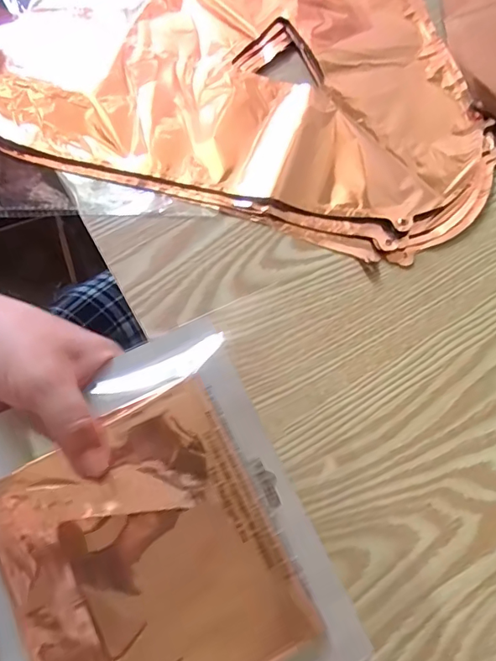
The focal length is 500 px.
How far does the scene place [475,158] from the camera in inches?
14.79

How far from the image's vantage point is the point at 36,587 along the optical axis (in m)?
0.246

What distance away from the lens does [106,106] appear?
14.72 inches

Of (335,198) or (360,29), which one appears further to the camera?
(360,29)

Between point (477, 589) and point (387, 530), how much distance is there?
5.8cm

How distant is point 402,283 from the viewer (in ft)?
1.170

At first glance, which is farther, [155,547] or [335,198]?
[335,198]

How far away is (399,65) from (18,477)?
402mm

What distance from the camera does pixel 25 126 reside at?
1.148 feet

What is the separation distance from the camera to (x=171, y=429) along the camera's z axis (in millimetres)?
271

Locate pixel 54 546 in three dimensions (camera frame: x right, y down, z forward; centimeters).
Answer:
(-9.4, 10.4, 25.2)

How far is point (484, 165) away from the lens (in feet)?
1.233

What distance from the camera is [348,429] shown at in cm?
33.2

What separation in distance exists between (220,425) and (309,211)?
17.2 centimetres

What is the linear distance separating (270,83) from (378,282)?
7.19 inches

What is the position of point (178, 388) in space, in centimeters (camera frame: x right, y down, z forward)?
(-3.8, 3.1, 27.6)

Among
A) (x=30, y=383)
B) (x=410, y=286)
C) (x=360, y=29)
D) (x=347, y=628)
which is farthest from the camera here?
(x=360, y=29)

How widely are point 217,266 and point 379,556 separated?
0.678 ft

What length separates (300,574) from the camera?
0.269 meters

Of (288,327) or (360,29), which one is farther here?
(360,29)

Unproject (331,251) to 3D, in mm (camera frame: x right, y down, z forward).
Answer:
(60, -58, 359)

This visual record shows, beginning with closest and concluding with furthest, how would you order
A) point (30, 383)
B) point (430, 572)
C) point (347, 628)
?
1. point (30, 383)
2. point (347, 628)
3. point (430, 572)

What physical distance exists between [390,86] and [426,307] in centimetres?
18.5
